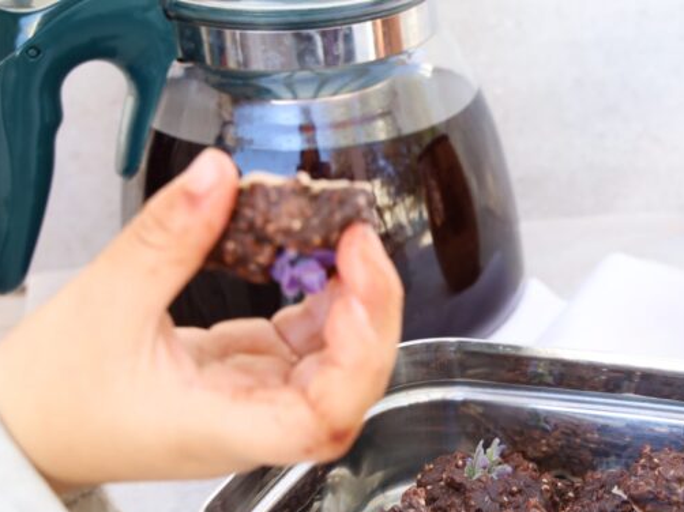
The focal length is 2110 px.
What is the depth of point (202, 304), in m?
0.605
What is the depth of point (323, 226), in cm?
44.1
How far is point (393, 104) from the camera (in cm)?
60.0
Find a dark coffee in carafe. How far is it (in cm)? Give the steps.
Location: (409, 198)
Edges: (145, 168), (515, 226)
Apparent size = sqrt((515 - 145)^2 + (226 - 168)^2) = 375 px
Real size: about 10.8 cm
Distance = focal length * real size / apparent size = 2110 * 10.8 / 375 = 60.8 cm
